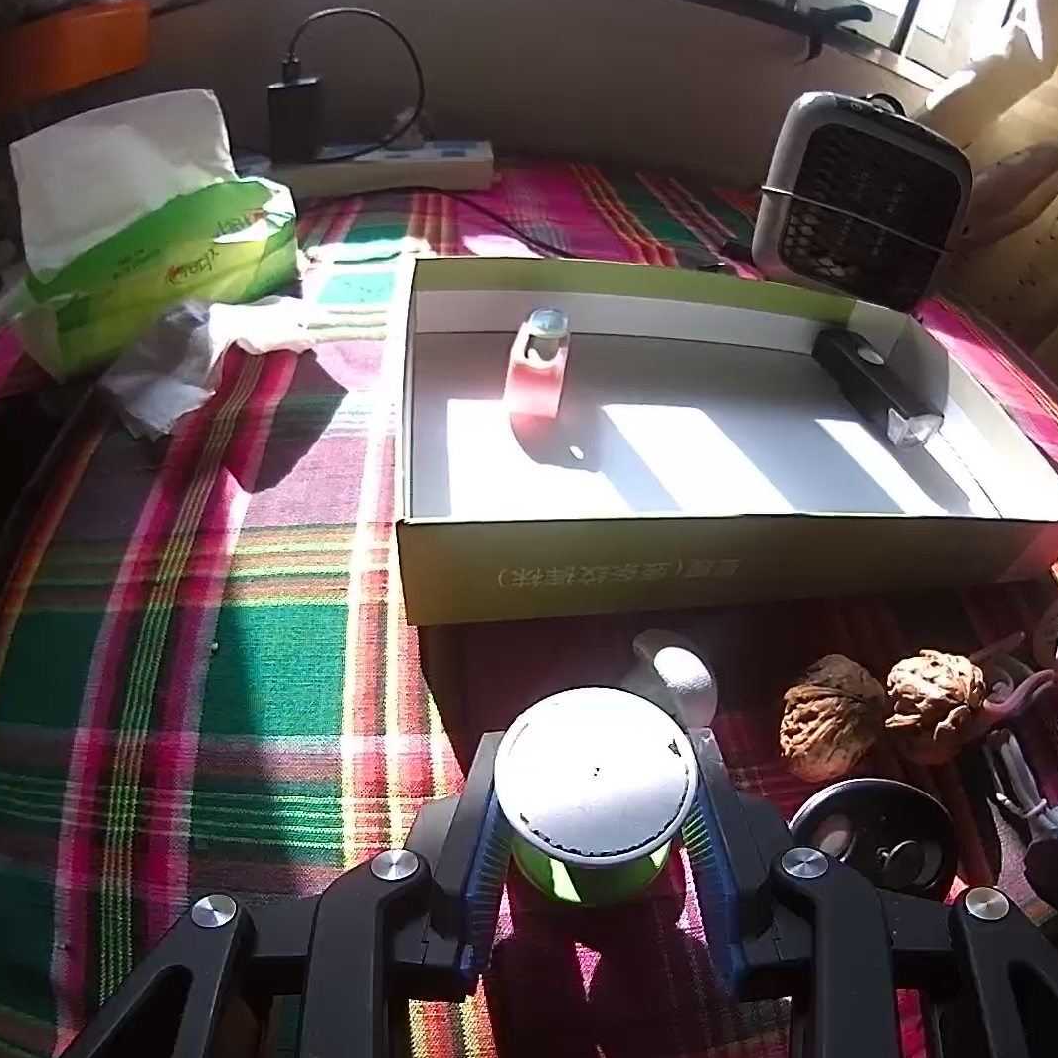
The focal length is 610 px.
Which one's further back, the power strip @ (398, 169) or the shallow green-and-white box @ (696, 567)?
The more distant is the power strip.
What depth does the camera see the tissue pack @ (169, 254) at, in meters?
It's about 0.194 m away.
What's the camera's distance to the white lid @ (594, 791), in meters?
I'd say 0.099 m.
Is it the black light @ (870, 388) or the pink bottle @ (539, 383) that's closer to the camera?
Pretty sure it's the pink bottle.
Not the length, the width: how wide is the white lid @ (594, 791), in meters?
Roughly 0.034 m.
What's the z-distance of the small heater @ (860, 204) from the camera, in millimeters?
Its depth is about 270 mm.
